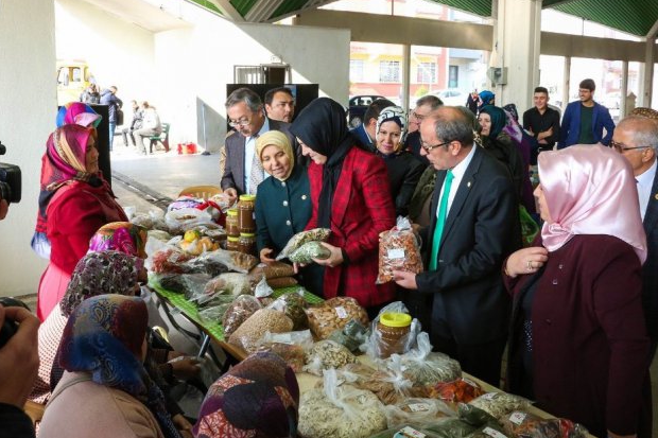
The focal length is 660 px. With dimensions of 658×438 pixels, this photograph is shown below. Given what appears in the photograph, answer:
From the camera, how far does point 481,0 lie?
19364 millimetres

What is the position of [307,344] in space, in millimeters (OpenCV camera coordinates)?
(-79, 456, 2386)

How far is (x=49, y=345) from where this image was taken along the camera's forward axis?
88.7 inches

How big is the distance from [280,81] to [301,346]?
1450cm

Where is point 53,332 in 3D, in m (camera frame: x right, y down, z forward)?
(-0.95, 0.39, 2.26)

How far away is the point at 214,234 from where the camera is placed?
3.96m

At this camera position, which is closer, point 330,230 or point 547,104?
point 330,230

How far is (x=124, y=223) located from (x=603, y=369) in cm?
199

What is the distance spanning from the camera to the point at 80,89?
20.6 meters

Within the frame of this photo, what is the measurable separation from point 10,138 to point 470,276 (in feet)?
13.9

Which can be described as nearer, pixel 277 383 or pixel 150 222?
pixel 277 383

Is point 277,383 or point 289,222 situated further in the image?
point 289,222

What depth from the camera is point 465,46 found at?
22.7m

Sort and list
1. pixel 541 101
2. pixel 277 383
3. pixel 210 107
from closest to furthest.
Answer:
1. pixel 277 383
2. pixel 541 101
3. pixel 210 107

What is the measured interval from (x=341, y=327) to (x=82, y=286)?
0.97 metres

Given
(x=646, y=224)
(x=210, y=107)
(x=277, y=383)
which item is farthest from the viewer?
(x=210, y=107)

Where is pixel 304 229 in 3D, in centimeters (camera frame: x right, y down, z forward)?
(-12, 5, 327)

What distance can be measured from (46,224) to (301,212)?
1.26m

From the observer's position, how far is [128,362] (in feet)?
5.29

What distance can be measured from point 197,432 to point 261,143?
2050 millimetres

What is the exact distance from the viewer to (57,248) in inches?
118

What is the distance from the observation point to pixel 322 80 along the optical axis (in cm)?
1750

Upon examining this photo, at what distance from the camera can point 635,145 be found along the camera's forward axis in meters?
2.96
